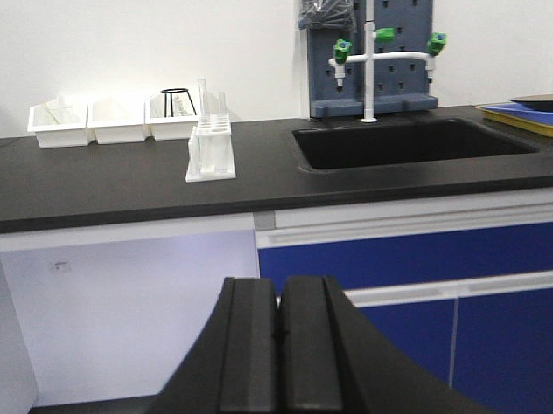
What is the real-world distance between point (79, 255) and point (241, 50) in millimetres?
780

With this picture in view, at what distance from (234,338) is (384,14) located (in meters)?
1.438

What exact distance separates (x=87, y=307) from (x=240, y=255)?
449mm

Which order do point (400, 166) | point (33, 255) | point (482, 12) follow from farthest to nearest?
point (482, 12), point (33, 255), point (400, 166)

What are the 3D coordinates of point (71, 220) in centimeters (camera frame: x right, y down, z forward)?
(-34.5, 2.3, 73.8)

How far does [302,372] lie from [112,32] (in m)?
1.455

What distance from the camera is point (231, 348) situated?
0.089 m

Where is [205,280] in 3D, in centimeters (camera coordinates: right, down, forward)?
(-19.9, 20.7, 122.4)

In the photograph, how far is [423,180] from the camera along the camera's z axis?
0.798 metres

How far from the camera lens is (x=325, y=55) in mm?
1366

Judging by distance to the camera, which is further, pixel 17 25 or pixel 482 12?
pixel 482 12

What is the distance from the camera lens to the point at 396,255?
2.734ft

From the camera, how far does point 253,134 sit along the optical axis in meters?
1.243

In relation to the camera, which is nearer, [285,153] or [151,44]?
[285,153]

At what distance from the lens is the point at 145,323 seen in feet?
4.120

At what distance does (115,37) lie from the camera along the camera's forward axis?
1.329 meters

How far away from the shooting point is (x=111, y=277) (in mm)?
1197

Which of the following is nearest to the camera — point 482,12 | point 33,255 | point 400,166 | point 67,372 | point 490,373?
point 400,166

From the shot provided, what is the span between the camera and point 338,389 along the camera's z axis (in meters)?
0.081

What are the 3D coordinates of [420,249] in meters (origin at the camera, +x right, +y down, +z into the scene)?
(0.274, 0.081, 0.833)

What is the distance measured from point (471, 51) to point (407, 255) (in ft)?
3.108

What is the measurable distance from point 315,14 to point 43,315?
1.152 metres

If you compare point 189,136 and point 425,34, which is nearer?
point 189,136
